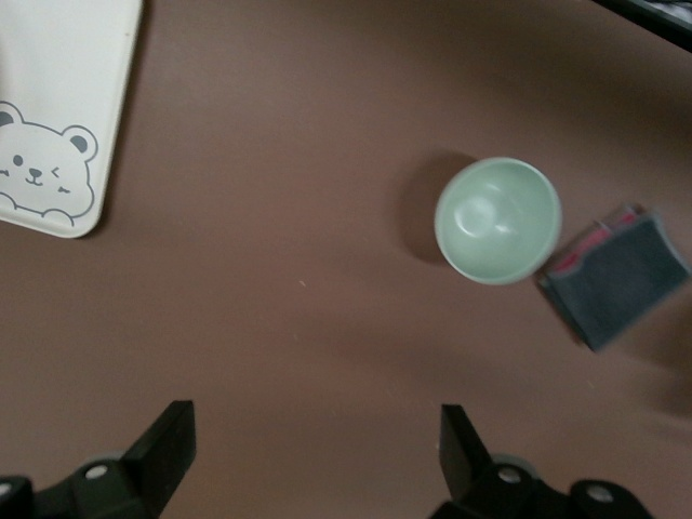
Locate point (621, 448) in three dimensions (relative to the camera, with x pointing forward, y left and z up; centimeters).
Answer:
(53.0, -34.9, -24.0)

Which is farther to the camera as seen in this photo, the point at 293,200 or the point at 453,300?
the point at 453,300

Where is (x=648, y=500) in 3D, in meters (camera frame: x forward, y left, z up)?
(0.551, -0.397, -0.317)

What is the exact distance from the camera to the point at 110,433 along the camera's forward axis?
48.7 centimetres

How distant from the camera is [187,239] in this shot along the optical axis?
0.439m

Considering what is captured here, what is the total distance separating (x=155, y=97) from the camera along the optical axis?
405 mm

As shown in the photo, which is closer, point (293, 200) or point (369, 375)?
point (293, 200)

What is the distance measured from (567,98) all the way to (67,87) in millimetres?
494

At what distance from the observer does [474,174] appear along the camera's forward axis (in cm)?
39.7

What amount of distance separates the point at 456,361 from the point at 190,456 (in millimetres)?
389

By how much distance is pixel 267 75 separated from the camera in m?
0.406

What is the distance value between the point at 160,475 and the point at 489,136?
16.32 inches

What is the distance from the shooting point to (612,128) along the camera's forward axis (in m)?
0.436

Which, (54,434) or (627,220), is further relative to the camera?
(54,434)

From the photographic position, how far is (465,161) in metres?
0.435

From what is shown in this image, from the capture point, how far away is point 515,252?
1.413ft

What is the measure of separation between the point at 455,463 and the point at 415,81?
0.376 meters

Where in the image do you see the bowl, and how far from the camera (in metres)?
[497,218], 0.439 metres
